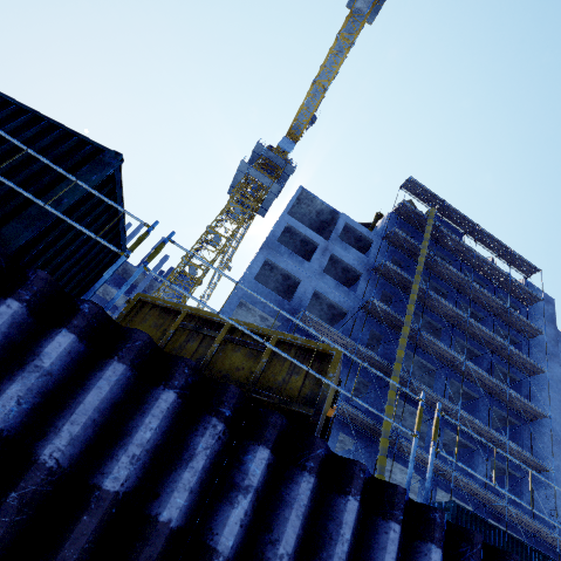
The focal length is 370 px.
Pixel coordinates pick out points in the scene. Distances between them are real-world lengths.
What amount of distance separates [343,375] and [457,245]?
18411 millimetres

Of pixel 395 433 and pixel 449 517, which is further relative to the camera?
pixel 395 433

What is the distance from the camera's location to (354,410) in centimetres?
2038

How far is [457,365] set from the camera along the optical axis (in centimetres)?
2695

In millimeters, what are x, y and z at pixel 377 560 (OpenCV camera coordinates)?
(891, 2562, 3274)

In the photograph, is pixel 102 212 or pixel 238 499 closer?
pixel 238 499

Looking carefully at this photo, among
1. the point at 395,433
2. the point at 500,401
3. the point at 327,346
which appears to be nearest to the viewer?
the point at 327,346

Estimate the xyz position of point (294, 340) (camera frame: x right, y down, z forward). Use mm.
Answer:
(211, 899, 5515)

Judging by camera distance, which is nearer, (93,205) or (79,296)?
(93,205)

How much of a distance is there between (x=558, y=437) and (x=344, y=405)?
20475mm

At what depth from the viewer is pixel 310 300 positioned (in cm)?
2782

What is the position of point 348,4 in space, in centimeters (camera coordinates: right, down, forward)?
(715, -2895, 4177)

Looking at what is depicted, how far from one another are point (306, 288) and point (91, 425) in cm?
2308

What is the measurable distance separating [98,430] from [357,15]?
1959 inches

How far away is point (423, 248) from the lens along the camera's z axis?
2962 centimetres

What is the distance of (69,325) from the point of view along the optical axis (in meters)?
3.18

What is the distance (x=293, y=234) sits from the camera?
29.5m

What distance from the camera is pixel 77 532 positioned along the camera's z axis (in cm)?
249

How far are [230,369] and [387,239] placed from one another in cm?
2839

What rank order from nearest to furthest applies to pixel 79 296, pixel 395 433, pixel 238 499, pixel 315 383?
pixel 238 499
pixel 315 383
pixel 79 296
pixel 395 433

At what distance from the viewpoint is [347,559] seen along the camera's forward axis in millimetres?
3177

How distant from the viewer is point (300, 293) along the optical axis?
25310mm

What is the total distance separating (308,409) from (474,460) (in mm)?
25717
